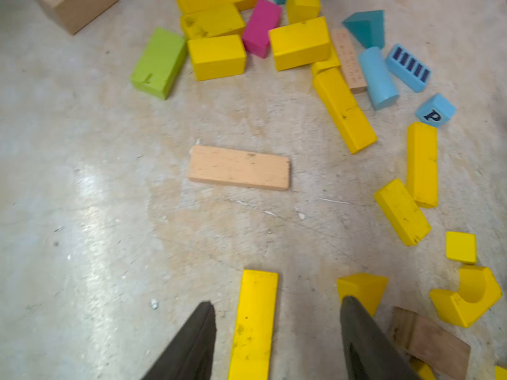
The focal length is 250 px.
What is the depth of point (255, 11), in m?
0.272
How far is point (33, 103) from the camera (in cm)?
20.8
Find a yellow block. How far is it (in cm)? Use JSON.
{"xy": [248, 379], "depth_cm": 18.8}
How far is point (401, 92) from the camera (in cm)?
31.4
